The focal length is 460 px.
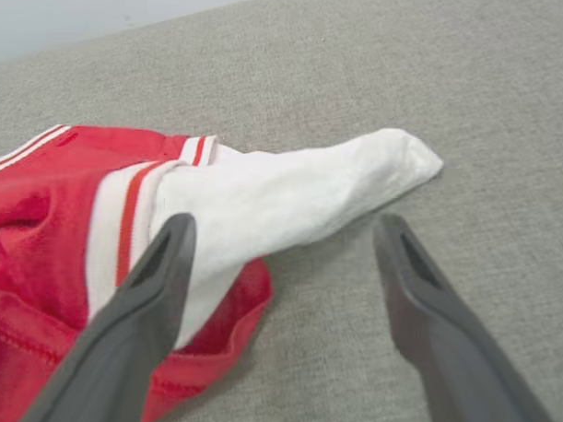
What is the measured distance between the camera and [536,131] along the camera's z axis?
213 mm

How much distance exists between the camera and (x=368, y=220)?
0.636 ft

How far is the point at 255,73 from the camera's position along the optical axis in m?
0.28

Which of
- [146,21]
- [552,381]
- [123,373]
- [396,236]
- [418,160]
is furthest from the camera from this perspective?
[146,21]

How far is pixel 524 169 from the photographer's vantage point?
19.9 centimetres

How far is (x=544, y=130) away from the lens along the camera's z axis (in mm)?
213

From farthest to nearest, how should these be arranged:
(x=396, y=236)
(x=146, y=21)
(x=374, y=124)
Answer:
(x=146, y=21)
(x=374, y=124)
(x=396, y=236)

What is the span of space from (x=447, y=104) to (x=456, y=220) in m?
0.08

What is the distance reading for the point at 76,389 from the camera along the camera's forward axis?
0.07m

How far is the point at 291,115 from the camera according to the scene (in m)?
0.25

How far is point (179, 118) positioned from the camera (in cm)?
26.5

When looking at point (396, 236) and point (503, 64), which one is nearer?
point (396, 236)

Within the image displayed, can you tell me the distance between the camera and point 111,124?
0.27 meters

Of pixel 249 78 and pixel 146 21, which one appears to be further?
pixel 146 21

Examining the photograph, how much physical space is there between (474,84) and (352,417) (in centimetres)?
18.5

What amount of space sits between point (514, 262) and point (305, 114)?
12.9 centimetres

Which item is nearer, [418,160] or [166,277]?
[166,277]

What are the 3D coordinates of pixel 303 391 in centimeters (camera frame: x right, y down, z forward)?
(0.8, 6.2, 15.7)

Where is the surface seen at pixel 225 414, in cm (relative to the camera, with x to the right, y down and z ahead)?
(-1.9, 7.0, 15.6)

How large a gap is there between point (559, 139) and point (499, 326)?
0.10m

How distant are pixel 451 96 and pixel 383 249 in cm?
17.2

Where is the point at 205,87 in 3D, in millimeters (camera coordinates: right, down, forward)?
(-48, -79, 284)

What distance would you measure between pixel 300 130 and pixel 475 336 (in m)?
0.18
